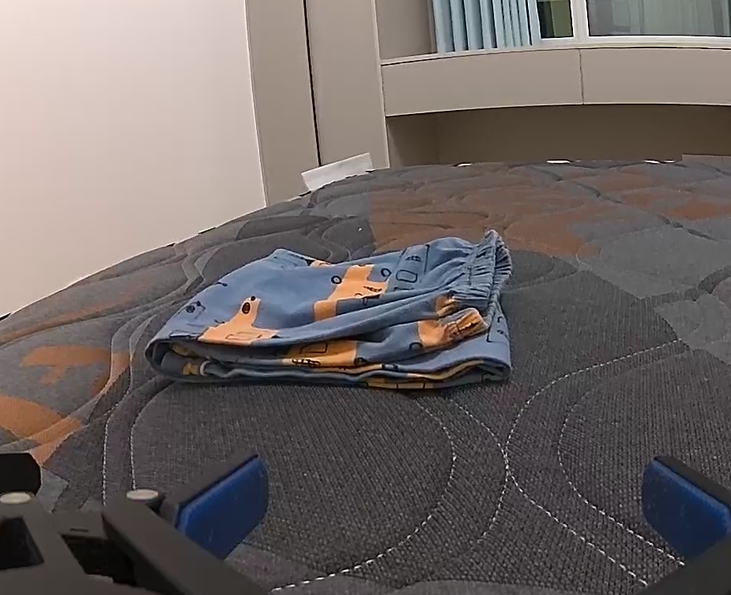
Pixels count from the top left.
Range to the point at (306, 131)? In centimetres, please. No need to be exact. Around 219 centimeters
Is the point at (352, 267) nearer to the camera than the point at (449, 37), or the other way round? The point at (352, 267)
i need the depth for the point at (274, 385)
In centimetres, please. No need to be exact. Around 35 centimeters
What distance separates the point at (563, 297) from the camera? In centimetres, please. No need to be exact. Around 44 centimeters
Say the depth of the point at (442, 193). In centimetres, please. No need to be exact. Around 104 centimeters
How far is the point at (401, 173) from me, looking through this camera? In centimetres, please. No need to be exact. Around 142 centimeters
